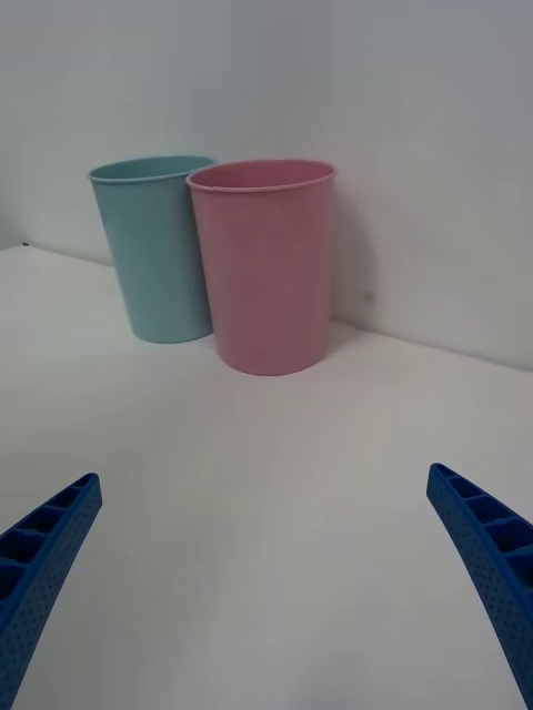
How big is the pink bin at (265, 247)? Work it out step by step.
Real size: about 26.5 cm
Edge pixels: (260, 161), (260, 374)
Size in the image = 374 - 161 = 213 px
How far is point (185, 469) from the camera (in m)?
0.42
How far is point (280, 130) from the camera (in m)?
0.54
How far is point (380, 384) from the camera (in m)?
0.51
